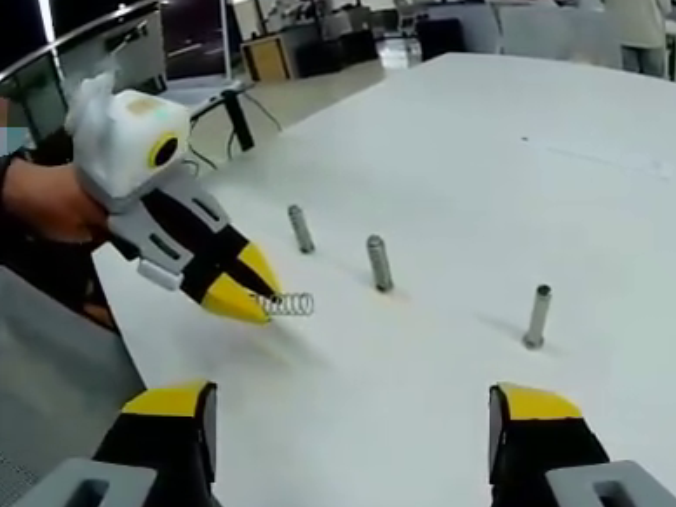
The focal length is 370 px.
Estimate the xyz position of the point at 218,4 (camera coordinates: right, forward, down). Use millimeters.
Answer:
(-210, 506, -425)

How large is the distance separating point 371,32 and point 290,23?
47.92 inches

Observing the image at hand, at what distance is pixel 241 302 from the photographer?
0.801 ft

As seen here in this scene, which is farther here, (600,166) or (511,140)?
(511,140)

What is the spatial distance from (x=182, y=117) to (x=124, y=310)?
30.7 centimetres

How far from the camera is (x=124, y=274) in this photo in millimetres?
475

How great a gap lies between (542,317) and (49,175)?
380 mm

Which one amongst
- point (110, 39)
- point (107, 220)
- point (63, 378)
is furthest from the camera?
point (110, 39)

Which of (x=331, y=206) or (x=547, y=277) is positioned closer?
(x=547, y=277)

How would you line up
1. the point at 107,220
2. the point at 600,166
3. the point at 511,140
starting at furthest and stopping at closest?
the point at 511,140
the point at 600,166
the point at 107,220

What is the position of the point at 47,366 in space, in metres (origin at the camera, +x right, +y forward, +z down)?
(-0.268, 0.252, 0.110)

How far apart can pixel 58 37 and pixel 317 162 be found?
20.672 ft

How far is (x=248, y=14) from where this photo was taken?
5.072 meters

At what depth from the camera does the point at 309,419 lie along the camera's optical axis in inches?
10.03

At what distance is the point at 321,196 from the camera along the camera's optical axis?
50.5cm

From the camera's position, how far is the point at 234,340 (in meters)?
0.334

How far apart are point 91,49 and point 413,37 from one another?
507.7 cm

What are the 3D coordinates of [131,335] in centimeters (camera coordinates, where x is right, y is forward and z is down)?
(-23.7, 37.0, 9.7)

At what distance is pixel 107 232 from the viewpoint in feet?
0.737

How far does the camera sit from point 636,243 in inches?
11.26

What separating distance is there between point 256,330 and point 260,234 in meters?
0.162

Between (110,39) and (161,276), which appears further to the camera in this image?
(110,39)

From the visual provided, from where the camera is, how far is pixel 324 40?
451.3 centimetres
